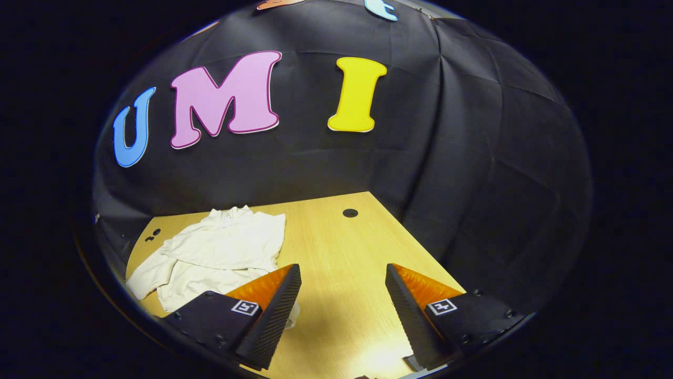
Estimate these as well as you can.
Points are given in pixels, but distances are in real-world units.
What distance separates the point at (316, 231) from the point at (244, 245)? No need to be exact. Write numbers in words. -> Twenty-two centimetres
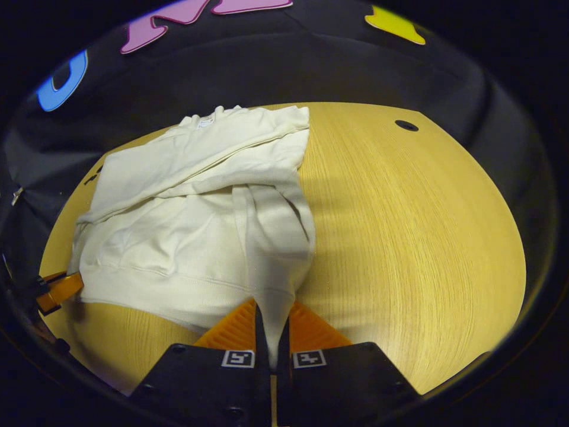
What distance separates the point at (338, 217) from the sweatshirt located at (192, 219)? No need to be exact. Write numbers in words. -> Fifteen centimetres
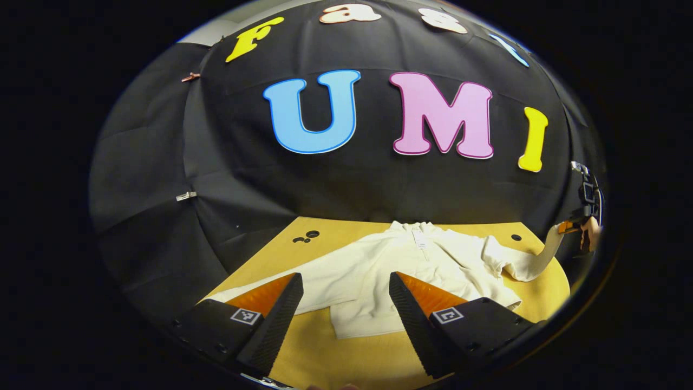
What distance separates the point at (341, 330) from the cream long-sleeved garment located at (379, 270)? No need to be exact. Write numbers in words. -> Twenty-two centimetres
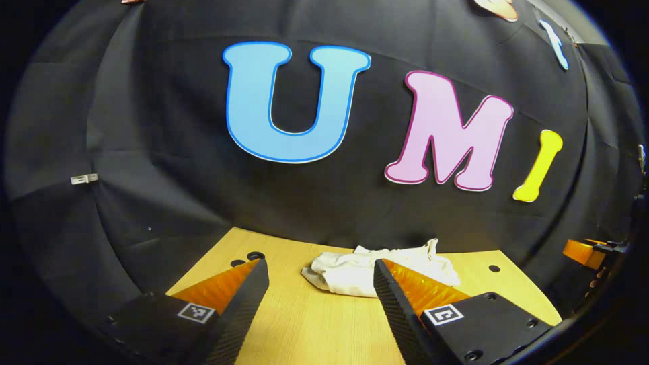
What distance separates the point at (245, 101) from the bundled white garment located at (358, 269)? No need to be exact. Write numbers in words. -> Fifty-six centimetres
